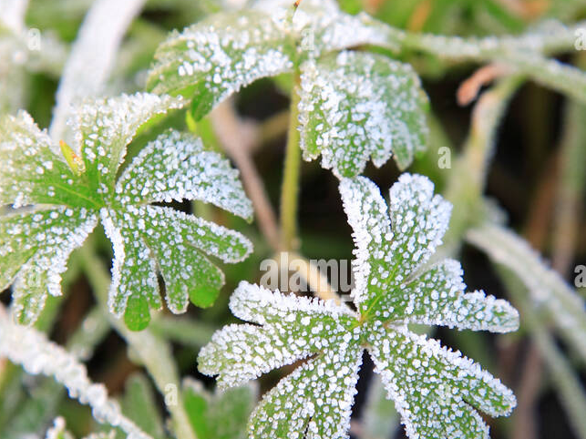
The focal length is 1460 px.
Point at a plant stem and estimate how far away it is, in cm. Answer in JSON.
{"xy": [290, 171], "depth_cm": 16.4}
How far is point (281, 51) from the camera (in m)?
0.152
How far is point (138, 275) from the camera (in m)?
0.146
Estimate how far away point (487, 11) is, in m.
0.189
